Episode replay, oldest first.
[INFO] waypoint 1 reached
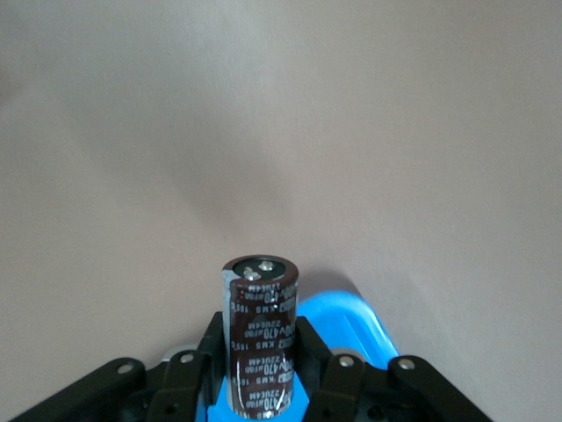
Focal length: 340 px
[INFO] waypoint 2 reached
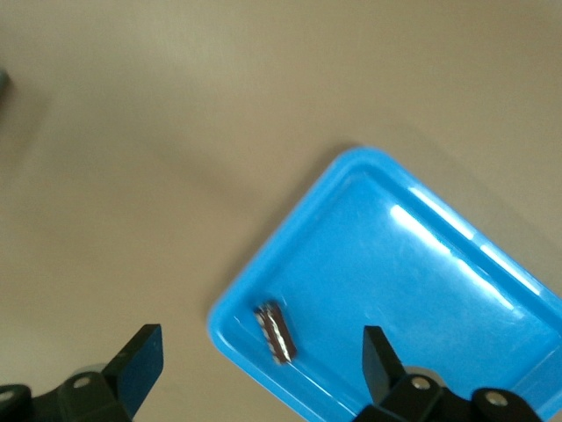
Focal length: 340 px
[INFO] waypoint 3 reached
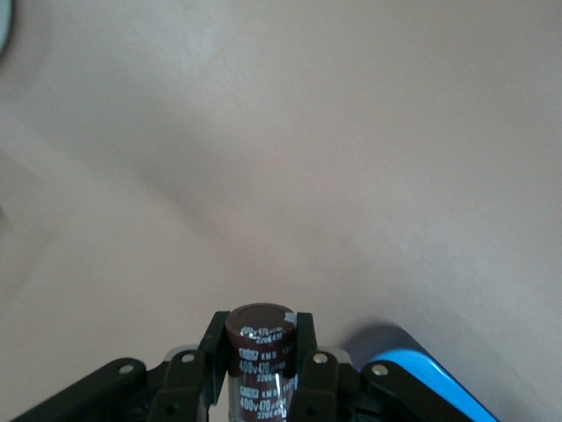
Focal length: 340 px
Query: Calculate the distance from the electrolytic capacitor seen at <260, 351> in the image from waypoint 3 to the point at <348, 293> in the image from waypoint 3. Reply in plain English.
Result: From the electrolytic capacitor seen at <260, 351> in the image from waypoint 3 to the point at <348, 293> in the image from waypoint 3 it is 20.1cm.
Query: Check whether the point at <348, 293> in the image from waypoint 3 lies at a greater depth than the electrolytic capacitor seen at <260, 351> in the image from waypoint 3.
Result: Yes.
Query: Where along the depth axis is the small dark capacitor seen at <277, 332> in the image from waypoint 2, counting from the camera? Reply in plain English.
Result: The photo places the small dark capacitor seen at <277, 332> in the image from waypoint 2 at a depth of 35.7cm.
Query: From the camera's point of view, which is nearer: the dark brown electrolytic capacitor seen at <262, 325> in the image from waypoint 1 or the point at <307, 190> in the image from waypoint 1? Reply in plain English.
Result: In the comparison between the dark brown electrolytic capacitor seen at <262, 325> in the image from waypoint 1 and the point at <307, 190> in the image from waypoint 1, the closer to the camera is the dark brown electrolytic capacitor seen at <262, 325> in the image from waypoint 1.
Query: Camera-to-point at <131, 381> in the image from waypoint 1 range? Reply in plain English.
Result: Seen from the camera, the point at <131, 381> in the image from waypoint 1 lies at a depth of 10.5cm.
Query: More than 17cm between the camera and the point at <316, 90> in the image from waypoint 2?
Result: Yes.
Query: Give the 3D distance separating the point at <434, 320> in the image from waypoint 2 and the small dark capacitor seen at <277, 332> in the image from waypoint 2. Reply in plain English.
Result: In the real scene, the point at <434, 320> in the image from waypoint 2 and the small dark capacitor seen at <277, 332> in the image from waypoint 2 are separated by 16.9cm, point to point.
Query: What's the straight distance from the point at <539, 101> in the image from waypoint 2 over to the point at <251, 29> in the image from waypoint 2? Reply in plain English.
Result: The actual distance between the point at <539, 101> in the image from waypoint 2 and the point at <251, 29> in the image from waypoint 2 is close to 28.9cm.
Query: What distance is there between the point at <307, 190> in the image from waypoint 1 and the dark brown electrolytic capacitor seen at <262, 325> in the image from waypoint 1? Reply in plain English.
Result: From the point at <307, 190> in the image from waypoint 1 to the dark brown electrolytic capacitor seen at <262, 325> in the image from waypoint 1 it is 18.0cm.
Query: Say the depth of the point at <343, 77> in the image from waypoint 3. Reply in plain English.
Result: The z-distance from the camera to the point at <343, 77> in the image from waypoint 3 is 27.9cm.
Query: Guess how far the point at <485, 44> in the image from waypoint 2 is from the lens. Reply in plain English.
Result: The camera's distance to the point at <485, 44> in the image from waypoint 2 comes out to 32.2cm.
